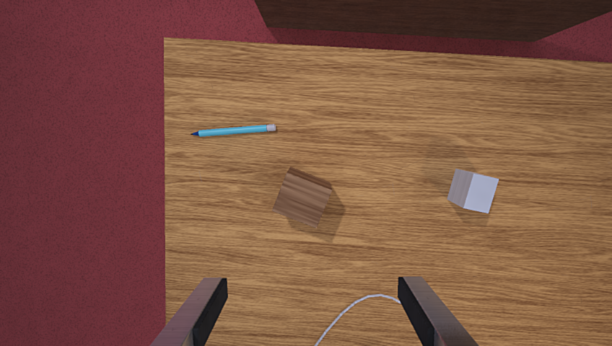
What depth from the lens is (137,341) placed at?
153.2 cm

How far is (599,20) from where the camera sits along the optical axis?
1258 millimetres

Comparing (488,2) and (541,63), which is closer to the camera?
(541,63)

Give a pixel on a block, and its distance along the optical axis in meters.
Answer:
(302, 197), 0.392 meters

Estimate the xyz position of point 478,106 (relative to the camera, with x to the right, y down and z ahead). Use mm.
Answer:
(245, -94, 430)

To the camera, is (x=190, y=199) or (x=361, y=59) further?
(x=190, y=199)

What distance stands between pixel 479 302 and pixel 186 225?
46.9 centimetres

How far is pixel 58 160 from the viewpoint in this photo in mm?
1408

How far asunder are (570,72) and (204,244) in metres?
0.58

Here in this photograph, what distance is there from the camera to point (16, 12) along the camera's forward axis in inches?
51.88

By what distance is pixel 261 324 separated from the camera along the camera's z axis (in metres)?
0.49

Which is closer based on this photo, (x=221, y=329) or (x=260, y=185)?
(x=260, y=185)

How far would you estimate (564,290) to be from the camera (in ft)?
1.53

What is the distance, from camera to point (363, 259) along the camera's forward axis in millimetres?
467

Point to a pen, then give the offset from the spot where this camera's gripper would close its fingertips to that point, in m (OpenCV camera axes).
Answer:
[235,130], offset (-0.104, -0.113, 0.294)

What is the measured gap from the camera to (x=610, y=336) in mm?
475

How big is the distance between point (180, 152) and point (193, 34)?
42.24 inches

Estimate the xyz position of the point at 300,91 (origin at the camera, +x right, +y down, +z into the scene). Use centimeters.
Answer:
(-0.8, -11.7, 43.3)

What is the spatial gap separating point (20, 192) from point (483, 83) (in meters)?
1.90
